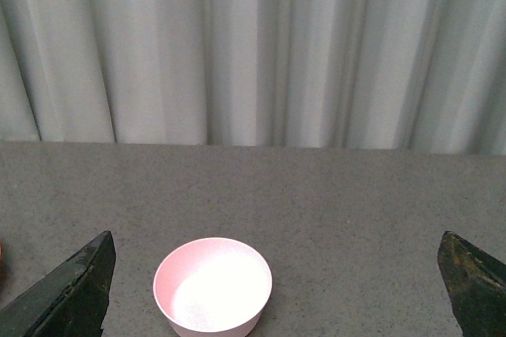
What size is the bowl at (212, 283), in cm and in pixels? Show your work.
Physical size ≈ 11.9 cm
Edges: (169, 320), (263, 258)
Size in pixels = √((263 − 169)² + (320 − 258)²) = 113 px
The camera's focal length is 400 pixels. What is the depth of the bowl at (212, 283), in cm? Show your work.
Distance = focal length × physical size / size in pixels = 400 × 11.9 / 113 = 42.1 cm
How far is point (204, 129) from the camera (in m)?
0.740
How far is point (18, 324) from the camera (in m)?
0.067
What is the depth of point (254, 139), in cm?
73.7
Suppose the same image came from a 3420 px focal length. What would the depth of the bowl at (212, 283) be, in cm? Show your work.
Distance = focal length × physical size / size in pixels = 3420 × 11.9 / 113 = 360.2 cm
